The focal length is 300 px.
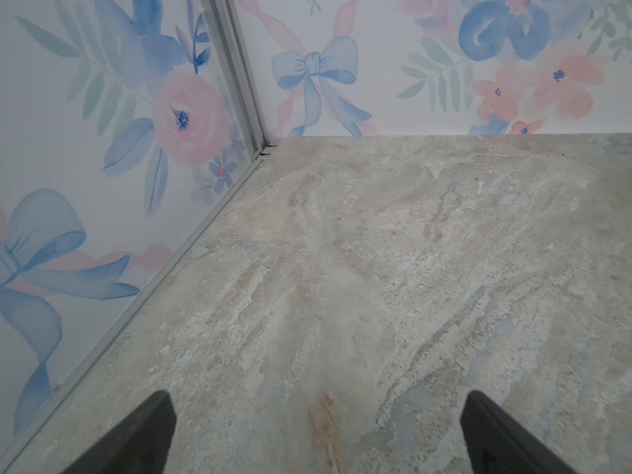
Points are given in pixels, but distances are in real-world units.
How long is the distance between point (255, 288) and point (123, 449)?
0.698ft

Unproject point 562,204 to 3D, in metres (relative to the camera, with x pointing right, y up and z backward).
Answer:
(0.244, 0.031, -0.293)

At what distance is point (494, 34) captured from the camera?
37.0 cm

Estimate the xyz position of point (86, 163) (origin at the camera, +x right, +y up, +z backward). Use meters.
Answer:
(-0.226, 0.068, -0.301)

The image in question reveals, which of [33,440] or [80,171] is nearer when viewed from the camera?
[33,440]

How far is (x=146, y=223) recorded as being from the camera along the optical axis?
37.0 cm

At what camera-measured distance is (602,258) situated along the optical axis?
0.24 m

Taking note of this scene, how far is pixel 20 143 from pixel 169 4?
0.24 metres

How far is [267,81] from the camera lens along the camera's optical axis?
50.0 centimetres

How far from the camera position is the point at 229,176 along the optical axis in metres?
0.51

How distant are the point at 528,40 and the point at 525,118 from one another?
0.09 metres

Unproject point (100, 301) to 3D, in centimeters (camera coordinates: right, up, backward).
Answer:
(-22.6, -6.3, -32.4)

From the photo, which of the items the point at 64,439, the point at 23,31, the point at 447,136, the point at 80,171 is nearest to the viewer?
the point at 64,439

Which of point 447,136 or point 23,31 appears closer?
point 23,31

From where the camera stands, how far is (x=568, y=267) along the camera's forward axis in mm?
241

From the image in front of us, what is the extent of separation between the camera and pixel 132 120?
34.1cm

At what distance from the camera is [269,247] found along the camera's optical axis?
0.32 meters

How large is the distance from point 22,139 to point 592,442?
44.0 cm

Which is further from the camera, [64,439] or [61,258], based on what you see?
[61,258]

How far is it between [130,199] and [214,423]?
0.26m

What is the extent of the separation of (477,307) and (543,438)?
0.08 metres

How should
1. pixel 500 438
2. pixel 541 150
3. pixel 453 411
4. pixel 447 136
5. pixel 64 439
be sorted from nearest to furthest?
pixel 500 438 < pixel 453 411 < pixel 64 439 < pixel 541 150 < pixel 447 136

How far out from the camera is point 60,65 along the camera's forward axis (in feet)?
0.89
